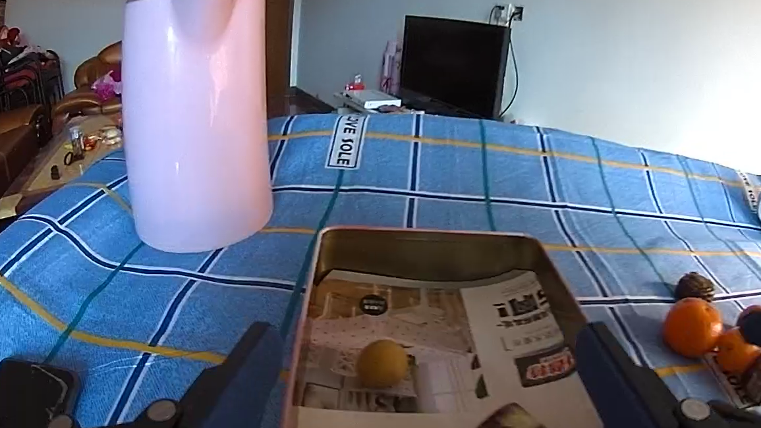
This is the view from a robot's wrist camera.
### Let's figure out how wide the small yellow fruit at (x=381, y=362) is. (in centimetres)
2.7 cm

